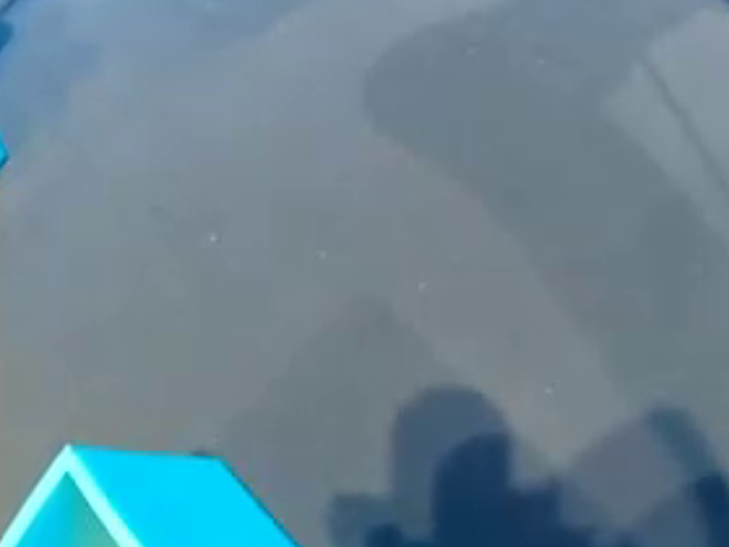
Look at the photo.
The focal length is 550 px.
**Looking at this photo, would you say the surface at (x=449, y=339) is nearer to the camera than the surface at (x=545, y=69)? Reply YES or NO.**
YES

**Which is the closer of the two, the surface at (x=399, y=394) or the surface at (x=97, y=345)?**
The surface at (x=399, y=394)

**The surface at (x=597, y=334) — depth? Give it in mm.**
312 millimetres

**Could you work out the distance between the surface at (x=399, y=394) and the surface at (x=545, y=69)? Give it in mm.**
267 millimetres

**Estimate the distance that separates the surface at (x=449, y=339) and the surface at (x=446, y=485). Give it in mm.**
88 millimetres

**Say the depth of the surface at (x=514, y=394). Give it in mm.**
309 millimetres

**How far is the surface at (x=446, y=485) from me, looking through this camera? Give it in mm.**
298 millimetres

